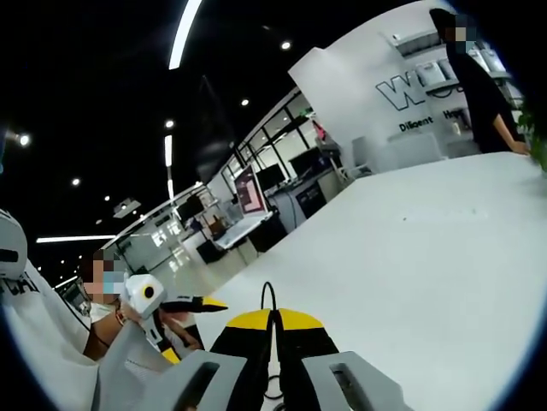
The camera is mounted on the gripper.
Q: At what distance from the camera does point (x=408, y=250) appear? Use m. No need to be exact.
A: 0.31 m
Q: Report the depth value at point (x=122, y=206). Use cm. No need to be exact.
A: 317 cm
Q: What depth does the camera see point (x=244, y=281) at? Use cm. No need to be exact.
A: 57 cm
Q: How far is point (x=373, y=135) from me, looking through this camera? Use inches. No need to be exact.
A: 73 in
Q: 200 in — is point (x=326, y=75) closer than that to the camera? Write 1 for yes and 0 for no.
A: 1
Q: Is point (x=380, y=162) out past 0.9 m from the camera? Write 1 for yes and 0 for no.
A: 1
